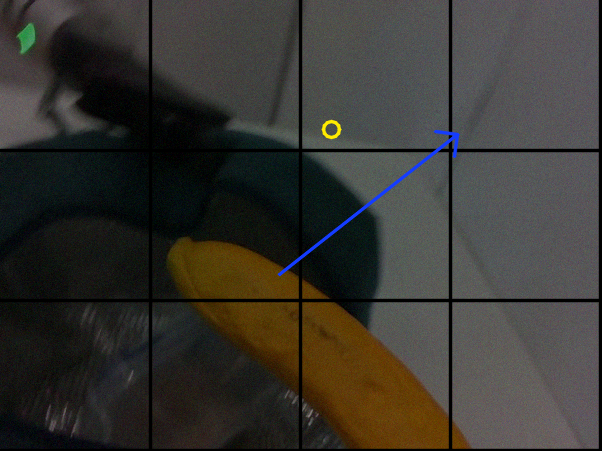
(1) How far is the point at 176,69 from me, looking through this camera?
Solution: 125.9 centimeters.
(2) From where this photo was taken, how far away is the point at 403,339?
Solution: 55.4 centimeters.
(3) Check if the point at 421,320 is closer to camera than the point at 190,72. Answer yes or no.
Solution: Yes.
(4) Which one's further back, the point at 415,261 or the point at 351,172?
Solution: The point at 351,172.
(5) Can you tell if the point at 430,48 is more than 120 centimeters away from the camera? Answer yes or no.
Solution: No.
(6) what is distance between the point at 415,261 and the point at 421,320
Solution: 9.2 centimeters.
